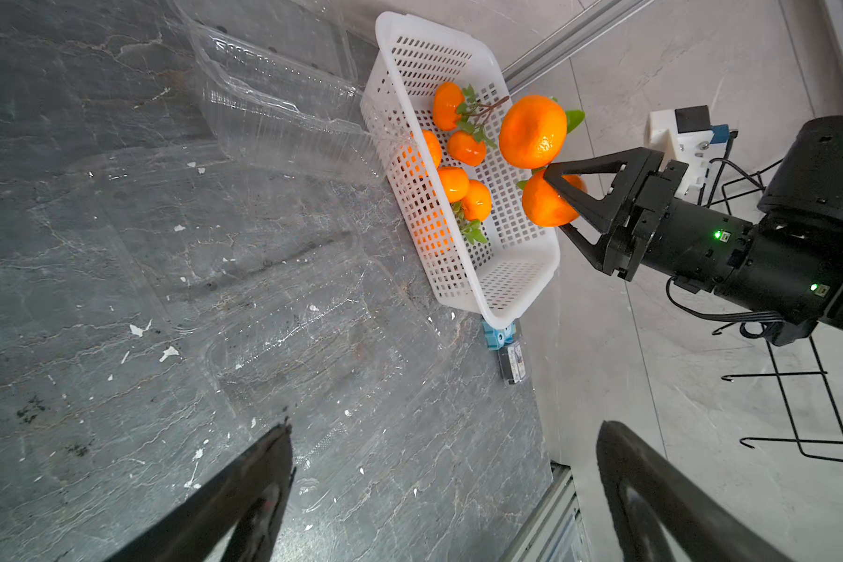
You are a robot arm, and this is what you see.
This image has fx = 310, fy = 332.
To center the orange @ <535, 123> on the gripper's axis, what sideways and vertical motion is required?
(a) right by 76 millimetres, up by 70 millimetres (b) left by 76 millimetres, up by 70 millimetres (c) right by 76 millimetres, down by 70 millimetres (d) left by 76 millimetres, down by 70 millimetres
a
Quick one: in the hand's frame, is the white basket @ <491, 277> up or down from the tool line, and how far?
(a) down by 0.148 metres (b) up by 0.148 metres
a
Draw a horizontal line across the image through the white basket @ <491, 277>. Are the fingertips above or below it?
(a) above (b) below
b
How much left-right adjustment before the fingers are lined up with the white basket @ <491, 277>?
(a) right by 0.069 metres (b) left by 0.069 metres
a
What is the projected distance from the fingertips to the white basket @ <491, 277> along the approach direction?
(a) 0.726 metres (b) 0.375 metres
b
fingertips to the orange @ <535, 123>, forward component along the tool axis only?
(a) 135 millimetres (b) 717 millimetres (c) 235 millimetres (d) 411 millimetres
c
